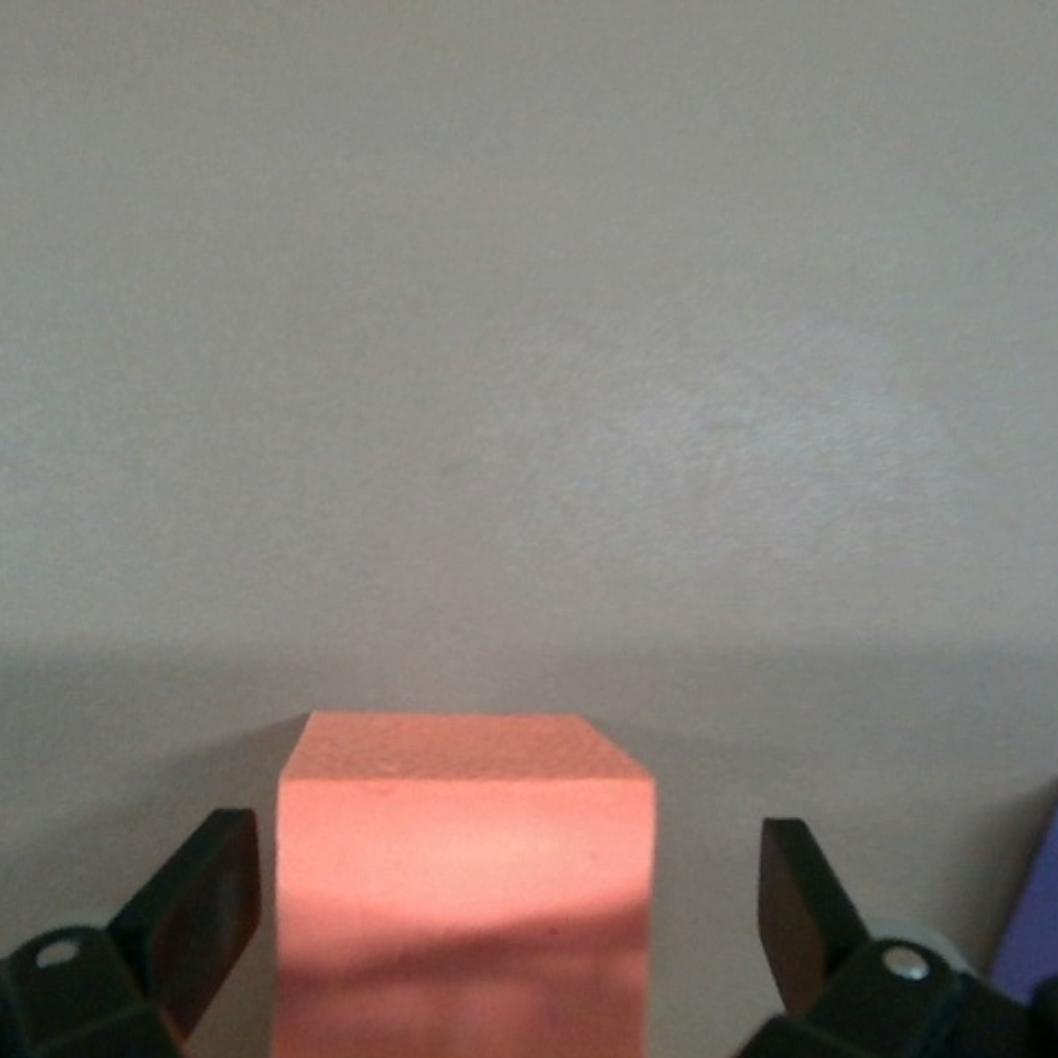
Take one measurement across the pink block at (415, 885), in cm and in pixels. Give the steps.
Real size ≈ 5.1 cm
Opposite edges: (278, 884), (648, 888)
Apparent size = √((648 - 278)² + (888 - 884)²) = 370 px
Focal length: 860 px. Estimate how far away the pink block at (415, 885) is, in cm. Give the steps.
Depth = focal length · real size / apparent size = 860 · 5.1 / 370 = 11.9 cm
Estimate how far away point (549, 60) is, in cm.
19.5
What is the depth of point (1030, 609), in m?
0.217
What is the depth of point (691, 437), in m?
0.200
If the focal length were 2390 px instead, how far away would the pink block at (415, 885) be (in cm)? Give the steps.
Depth = focal length · real size / apparent size = 2390 · 5.1 / 370 = 32.9 cm
